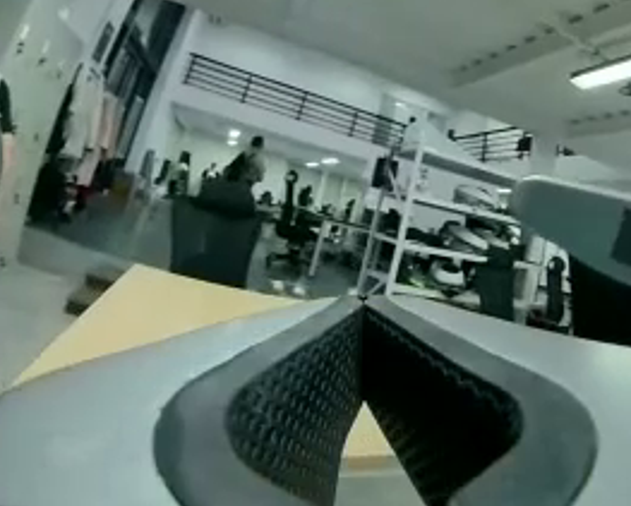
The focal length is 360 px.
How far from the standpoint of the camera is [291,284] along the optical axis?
4011mm

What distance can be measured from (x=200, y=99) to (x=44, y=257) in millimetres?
2927

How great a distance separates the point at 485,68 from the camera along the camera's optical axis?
2.839m

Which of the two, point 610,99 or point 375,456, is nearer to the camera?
point 375,456

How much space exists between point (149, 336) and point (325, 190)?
181.44 inches

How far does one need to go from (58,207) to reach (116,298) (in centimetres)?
287.5

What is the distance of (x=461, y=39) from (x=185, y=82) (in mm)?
3792

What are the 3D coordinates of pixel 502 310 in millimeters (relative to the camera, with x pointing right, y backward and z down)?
(1402, -2697, 507)

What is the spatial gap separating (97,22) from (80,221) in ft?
6.907

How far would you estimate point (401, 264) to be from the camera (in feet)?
10.745

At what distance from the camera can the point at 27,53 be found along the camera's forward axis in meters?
1.616

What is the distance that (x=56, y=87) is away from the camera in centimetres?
212.8

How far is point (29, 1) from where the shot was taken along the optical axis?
140.0 cm

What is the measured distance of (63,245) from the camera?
2895 mm

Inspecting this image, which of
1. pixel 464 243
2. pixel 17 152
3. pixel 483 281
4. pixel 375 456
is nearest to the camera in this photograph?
pixel 375 456

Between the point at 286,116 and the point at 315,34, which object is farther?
the point at 286,116

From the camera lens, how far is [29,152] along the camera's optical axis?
7.052ft

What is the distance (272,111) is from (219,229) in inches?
134.24

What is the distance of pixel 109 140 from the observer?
3525mm

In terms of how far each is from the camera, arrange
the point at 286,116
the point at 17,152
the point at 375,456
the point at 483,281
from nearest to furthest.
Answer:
the point at 375,456
the point at 17,152
the point at 483,281
the point at 286,116

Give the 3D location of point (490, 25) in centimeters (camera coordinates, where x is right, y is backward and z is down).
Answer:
(137.6, -222.6, -169.6)

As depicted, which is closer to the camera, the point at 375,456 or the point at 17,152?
the point at 375,456

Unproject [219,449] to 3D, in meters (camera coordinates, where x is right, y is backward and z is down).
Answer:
(-0.028, -0.108, 0.058)
